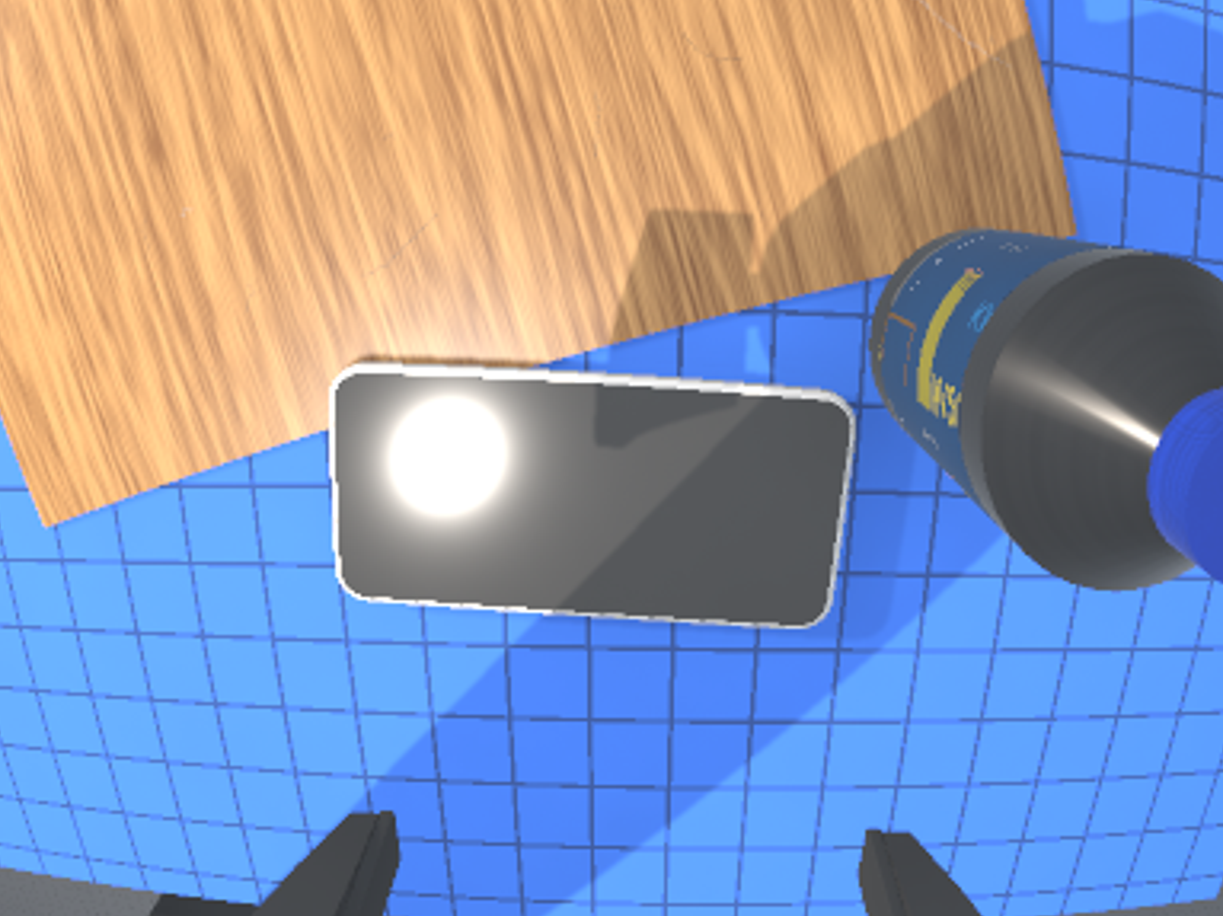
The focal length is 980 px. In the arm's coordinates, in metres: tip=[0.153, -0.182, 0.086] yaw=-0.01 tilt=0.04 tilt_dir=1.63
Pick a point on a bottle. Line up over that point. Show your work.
Bottle: at (1103, 410)
Spot straight below the gripper: (641, 556)
Offset right in the image ≈ 0.078 m
Offset up in the image ≈ 0.073 m
Image right, in the arm's axes = (cos(yaw), sin(yaw)) = (cos(-0.01), sin(-0.01)) = (1.000, -0.010)
Image up, in the arm's axes = (-sin(yaw), cos(yaw)) = (0.010, 1.000)
Move = offset right · image right + offset up · image up = 0.078 · (1.000, -0.010) + 0.073 · (0.010, 1.000) = (0.079, 0.072) m
Target = tip + move = (0.153, -0.182) + (0.079, 0.072) = (0.232, -0.110) m
Distance to move = √(0.079² + 0.072²) = 0.107 m
Lined up before the move (within 0.02 m)? 0.107 ≥ 0.02, so no
